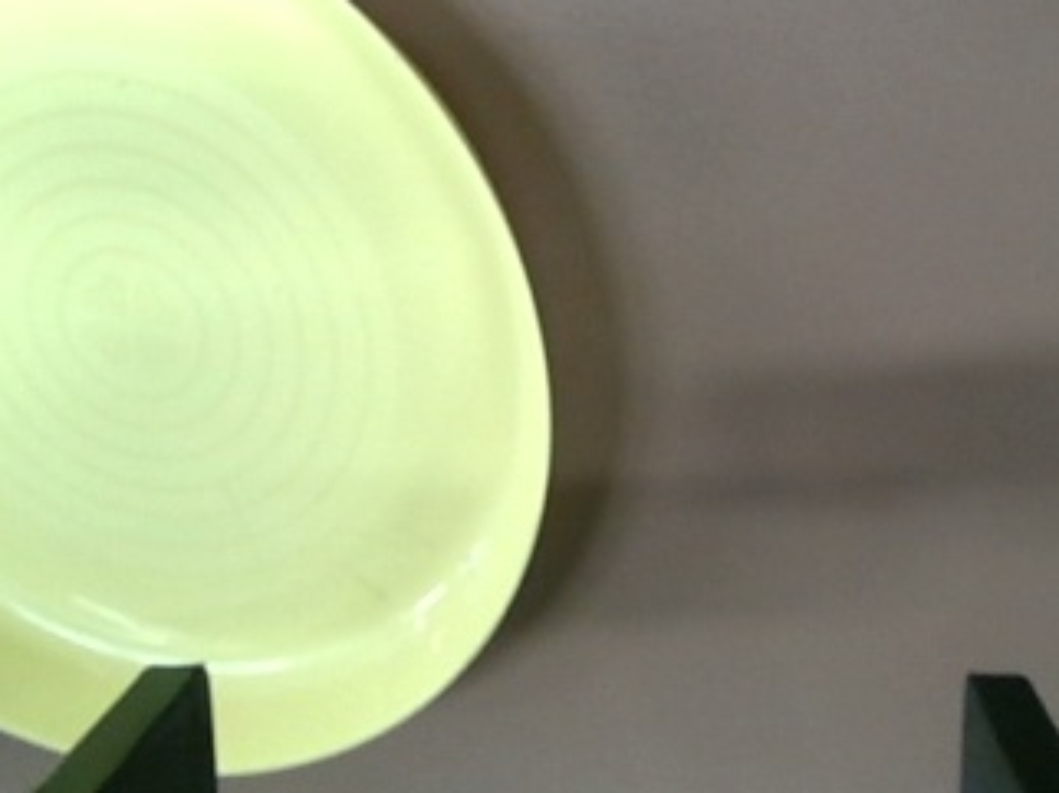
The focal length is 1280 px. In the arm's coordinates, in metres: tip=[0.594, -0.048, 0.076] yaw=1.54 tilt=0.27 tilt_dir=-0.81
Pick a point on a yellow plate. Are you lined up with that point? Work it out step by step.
Yellow plate: at (80, 278)
Spot straight below the gripper: (703, 440)
Gap right in the image ≈ -0.121 m
Gap up in the image ≈ 0.026 m
Image right, in the arm's axes = (cos(yaw), sin(yaw)) = (cos(1.54), sin(1.54)) = (0.031, 1.000)
Image up, in the arm's axes = (-sin(yaw), cos(yaw)) = (-1.000, 0.031)
Move = gap right × image right + gap up × image up = -0.121 × (0.031, 1.000) + 0.026 × (-1.000, 0.031) = (-0.030, -0.120) m
Target = tip + move = (0.594, -0.048) + (-0.030, -0.120) = (0.564, -0.168) m
Distance to move = √((-0.030)² + (-0.120)²) = 0.124 m
Lined up (within 0.02 m)? 0.124 ≥ 0.02, so no
